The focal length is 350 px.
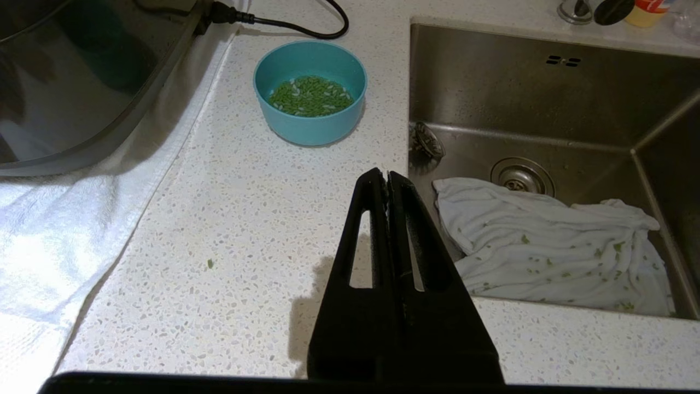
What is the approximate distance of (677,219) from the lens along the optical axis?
55.9 centimetres

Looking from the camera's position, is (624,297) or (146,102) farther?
(624,297)

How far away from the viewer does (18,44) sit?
0.637 feet

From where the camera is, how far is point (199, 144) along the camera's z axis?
34.3 centimetres

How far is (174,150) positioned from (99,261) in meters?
0.117

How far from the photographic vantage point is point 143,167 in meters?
0.320

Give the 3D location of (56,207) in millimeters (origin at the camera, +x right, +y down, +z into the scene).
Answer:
(-237, 7, 284)

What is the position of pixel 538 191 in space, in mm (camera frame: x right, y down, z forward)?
(316, -12, 585)

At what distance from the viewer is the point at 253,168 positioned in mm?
333

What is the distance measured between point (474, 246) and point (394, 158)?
23.3 centimetres

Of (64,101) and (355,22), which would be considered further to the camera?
(355,22)

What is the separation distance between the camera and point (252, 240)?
0.296 m

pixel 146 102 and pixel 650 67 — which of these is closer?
pixel 146 102

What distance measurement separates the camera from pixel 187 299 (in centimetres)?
26.8

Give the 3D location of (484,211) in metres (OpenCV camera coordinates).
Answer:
(0.207, 0.019, 0.538)

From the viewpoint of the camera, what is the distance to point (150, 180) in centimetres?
31.6

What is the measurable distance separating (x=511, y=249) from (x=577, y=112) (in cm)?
27.1

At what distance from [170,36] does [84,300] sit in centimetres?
21.6

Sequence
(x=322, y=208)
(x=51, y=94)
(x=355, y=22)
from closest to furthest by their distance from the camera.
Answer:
(x=51, y=94), (x=322, y=208), (x=355, y=22)

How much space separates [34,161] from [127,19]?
0.390ft

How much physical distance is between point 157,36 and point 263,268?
200mm

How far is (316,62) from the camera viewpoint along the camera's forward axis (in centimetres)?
37.7

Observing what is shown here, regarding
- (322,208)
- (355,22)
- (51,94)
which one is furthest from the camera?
(355,22)
